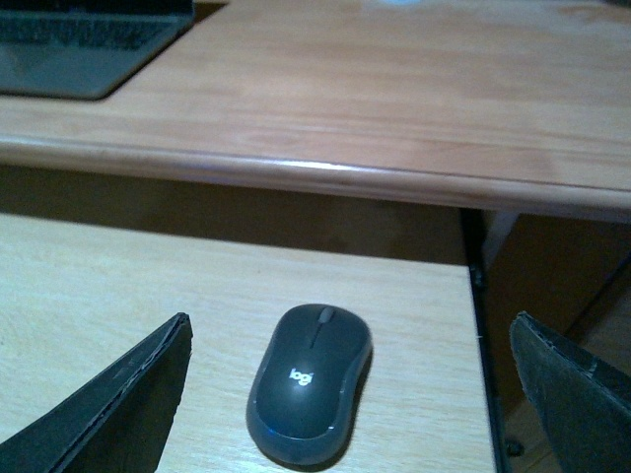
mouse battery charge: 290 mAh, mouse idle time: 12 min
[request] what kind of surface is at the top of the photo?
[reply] a brown wooden desktop
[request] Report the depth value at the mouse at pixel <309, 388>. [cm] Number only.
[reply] 19.7
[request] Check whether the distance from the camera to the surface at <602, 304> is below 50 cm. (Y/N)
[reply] Y
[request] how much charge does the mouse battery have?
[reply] 290 mAh
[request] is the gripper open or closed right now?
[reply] it's open, with a wide gap between the fingers.
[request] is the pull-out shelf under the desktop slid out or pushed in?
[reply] it's slid out.
